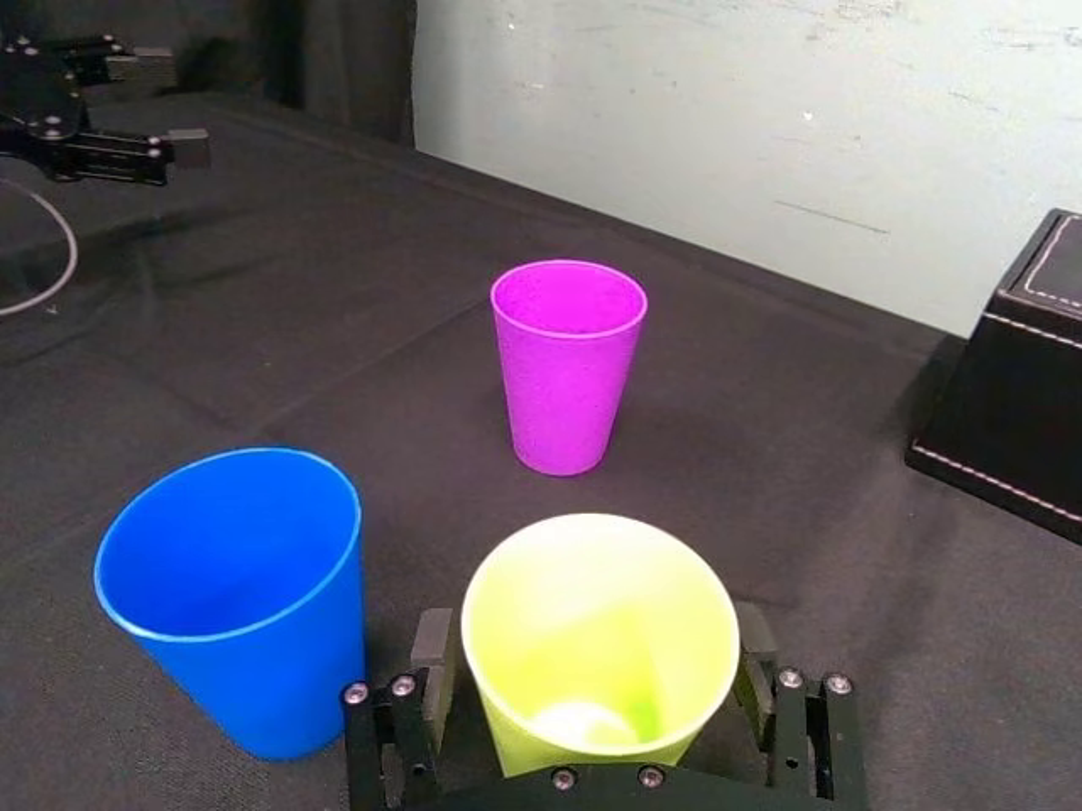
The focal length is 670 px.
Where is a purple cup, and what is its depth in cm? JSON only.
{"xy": [567, 362], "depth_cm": 25.6}
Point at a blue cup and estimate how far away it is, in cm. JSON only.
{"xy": [239, 592], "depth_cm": 21.7}
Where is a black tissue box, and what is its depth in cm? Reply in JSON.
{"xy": [1015, 389], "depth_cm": 27.2}
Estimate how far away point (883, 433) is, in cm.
34.0
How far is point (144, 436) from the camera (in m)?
0.316
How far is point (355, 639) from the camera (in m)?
0.193
